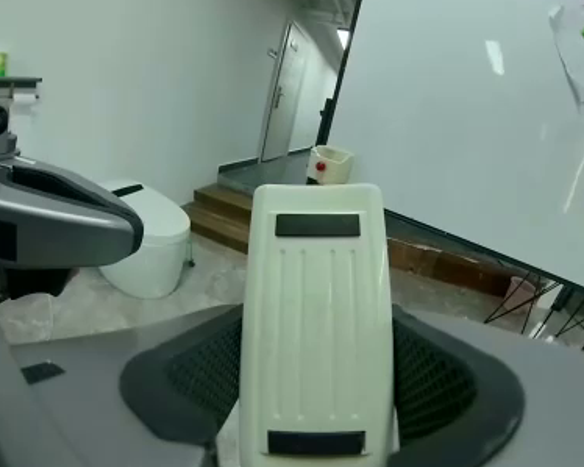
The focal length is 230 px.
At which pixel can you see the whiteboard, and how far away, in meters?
(505,100), 0.438 meters

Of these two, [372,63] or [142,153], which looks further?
[142,153]

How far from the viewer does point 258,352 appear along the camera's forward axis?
0.266 ft

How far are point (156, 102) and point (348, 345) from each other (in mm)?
1985

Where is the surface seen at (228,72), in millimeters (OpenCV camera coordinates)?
(-665, -1547, 1968)

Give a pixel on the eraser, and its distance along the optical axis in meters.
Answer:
(319, 327), 0.080 meters

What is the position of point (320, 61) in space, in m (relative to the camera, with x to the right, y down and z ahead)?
(0.454, -2.978, 3.417)

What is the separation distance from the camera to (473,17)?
1.279ft

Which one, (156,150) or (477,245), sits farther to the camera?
(156,150)

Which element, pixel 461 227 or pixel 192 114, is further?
pixel 192 114

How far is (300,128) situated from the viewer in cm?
395.2

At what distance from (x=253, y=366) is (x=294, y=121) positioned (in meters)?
4.132

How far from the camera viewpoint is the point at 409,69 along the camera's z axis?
0.562m

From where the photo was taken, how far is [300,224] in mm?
90

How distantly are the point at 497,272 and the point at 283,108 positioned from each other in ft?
11.098

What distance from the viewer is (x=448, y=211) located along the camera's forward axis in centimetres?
63.9

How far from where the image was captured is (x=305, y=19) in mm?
2591

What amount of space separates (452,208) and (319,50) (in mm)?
4073

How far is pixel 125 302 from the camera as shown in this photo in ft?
4.005
